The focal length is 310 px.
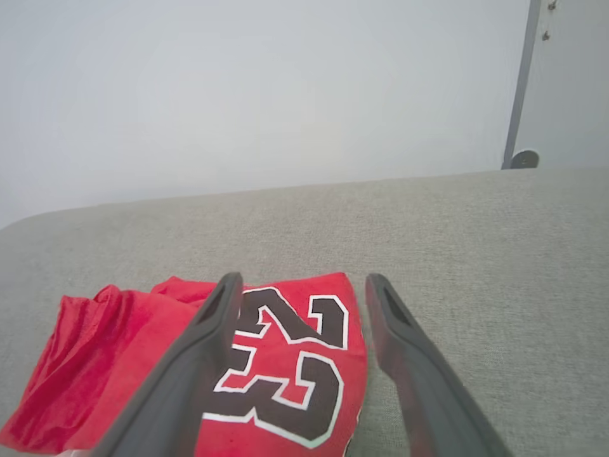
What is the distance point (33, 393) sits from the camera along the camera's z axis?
19.2cm

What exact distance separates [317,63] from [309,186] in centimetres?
21.7

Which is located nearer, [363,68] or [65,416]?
[65,416]

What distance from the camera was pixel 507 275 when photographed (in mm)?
244

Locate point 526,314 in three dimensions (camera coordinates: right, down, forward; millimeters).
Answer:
(152, 59, 215)

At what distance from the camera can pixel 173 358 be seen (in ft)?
0.237

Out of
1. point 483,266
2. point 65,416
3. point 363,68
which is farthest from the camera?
point 363,68

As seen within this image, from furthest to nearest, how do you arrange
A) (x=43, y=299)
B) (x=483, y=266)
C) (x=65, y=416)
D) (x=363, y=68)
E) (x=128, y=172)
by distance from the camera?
(x=128, y=172) > (x=363, y=68) > (x=43, y=299) > (x=483, y=266) > (x=65, y=416)

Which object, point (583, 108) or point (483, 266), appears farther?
point (583, 108)

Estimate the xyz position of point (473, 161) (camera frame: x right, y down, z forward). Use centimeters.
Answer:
(29.3, -11.7, 54.7)

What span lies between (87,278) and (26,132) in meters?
0.565

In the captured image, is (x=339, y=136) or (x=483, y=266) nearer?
(x=483, y=266)

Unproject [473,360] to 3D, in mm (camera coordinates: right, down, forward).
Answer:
(107, 84, 200)

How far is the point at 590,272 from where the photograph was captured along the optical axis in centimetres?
23.1

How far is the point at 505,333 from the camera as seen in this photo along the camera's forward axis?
0.209m

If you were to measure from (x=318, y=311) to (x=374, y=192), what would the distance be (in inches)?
8.67

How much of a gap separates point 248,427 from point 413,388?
0.344ft

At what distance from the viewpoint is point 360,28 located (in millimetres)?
452

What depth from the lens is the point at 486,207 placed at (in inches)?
12.27

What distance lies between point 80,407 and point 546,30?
0.667 m

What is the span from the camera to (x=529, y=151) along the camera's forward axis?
546mm

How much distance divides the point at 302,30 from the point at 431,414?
524 millimetres

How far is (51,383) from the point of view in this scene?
0.197 metres
